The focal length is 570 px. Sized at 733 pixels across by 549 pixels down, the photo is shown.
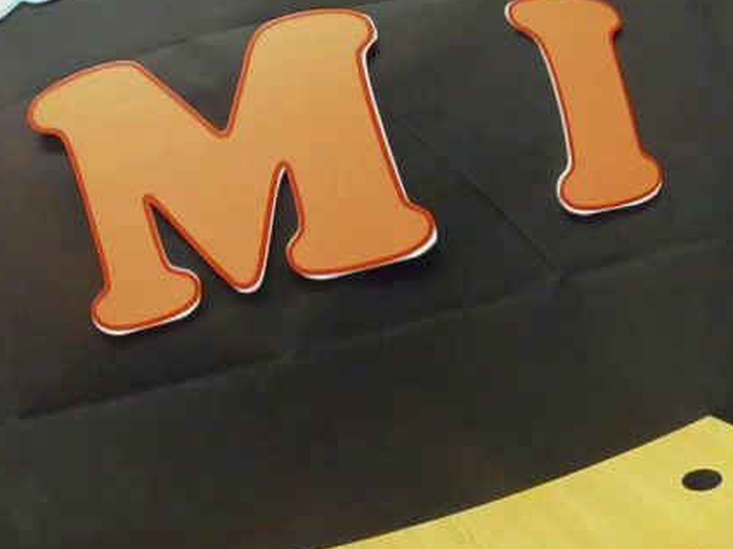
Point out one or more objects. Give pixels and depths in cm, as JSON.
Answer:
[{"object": "wooden table", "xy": [664, 515], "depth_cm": 56.4}]

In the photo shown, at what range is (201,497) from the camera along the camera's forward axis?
62.7cm

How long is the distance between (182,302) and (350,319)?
0.188m

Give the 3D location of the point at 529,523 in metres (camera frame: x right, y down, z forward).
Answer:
(0.227, 0.357, 0.638)

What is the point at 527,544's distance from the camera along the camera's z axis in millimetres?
596

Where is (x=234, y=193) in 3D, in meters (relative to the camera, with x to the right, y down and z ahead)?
(-0.136, -0.101, 0.571)

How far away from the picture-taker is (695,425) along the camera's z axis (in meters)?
0.742

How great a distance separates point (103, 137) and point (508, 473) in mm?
695

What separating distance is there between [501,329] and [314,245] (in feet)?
0.811

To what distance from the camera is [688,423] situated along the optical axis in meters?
0.735

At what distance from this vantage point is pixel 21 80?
52.9 centimetres

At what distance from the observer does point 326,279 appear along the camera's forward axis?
0.607 m

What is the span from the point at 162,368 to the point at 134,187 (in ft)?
0.771

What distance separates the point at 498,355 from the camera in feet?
2.137

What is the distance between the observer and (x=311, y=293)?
0.609m
